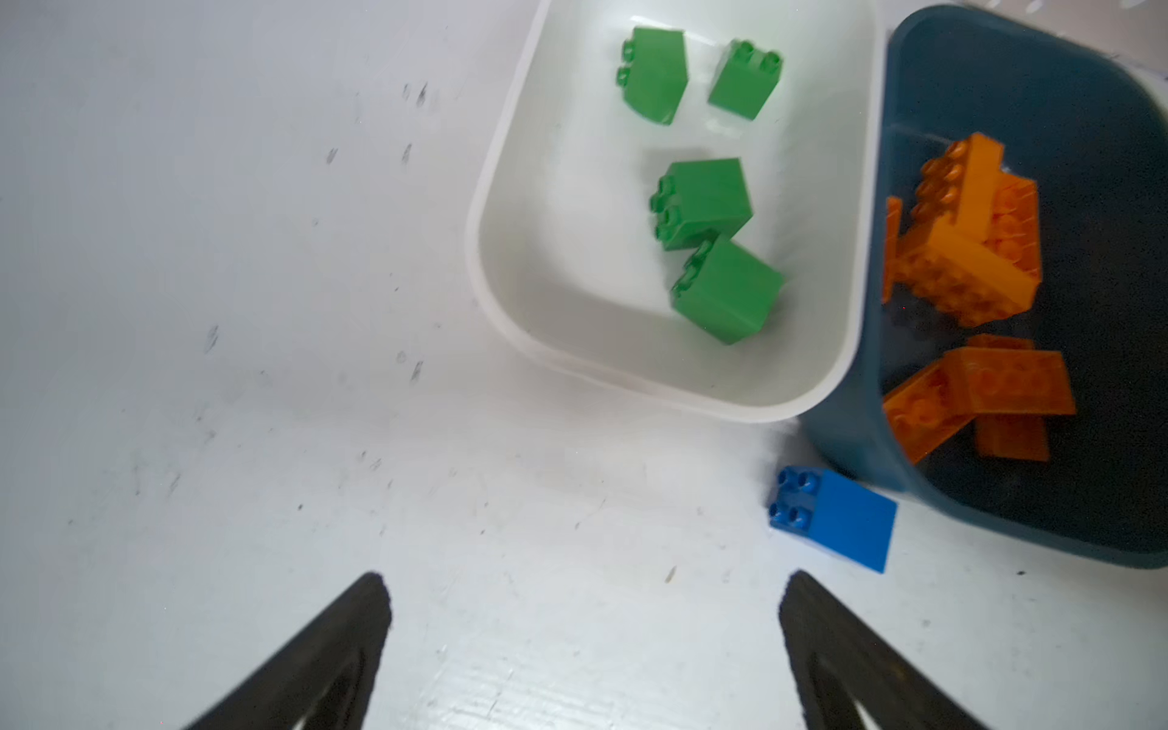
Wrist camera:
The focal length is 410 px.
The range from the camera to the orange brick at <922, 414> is 9 in.
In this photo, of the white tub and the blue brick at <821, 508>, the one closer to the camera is the blue brick.
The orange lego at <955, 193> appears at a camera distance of 9 in.
